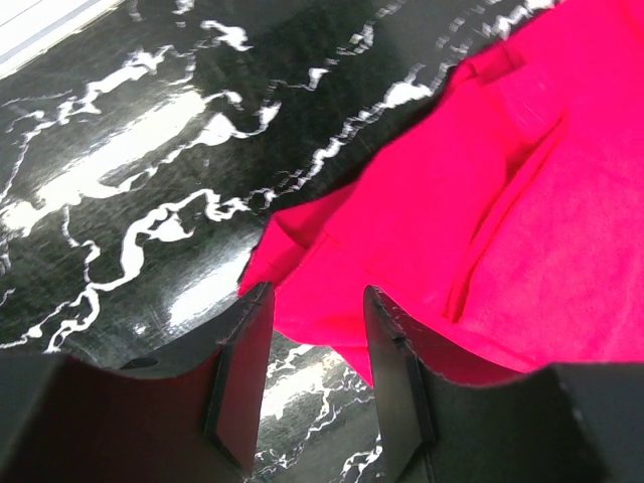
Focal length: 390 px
* **the point at x=23, y=61 z-depth (cm):** 18.6
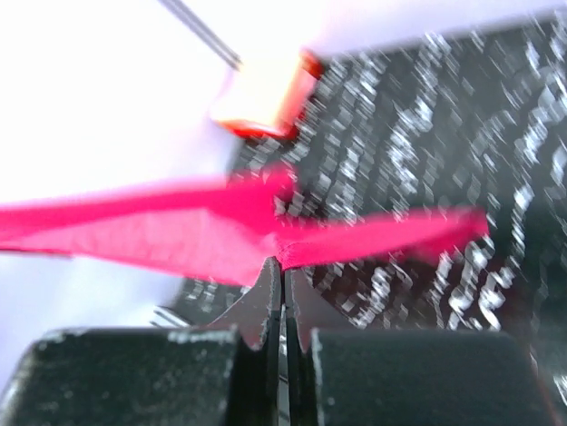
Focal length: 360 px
* **the point at x=507, y=19 z-depth (cm):** 63.4
